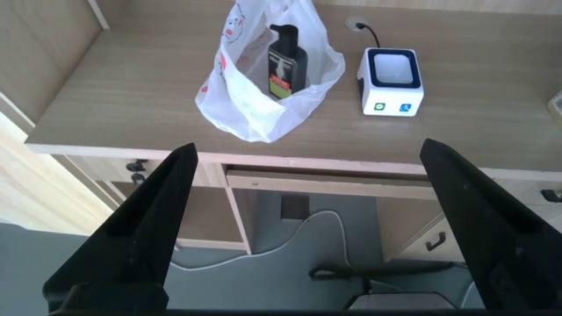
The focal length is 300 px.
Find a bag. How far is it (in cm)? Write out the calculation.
Pixel: (256, 117)
Edge pixels: (219, 47), (327, 90)
Apparent size = √((327 - 219)² + (90 - 47)²) = 116 px
Real size ≈ 17.0 cm
Depth = focal length × real size / apparent size = 300 × 17.0 / 116 = 44.0 cm
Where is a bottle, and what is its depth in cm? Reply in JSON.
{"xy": [287, 56], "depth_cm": 44.4}
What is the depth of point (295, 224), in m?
1.123
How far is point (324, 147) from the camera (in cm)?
46.9
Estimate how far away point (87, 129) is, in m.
0.487
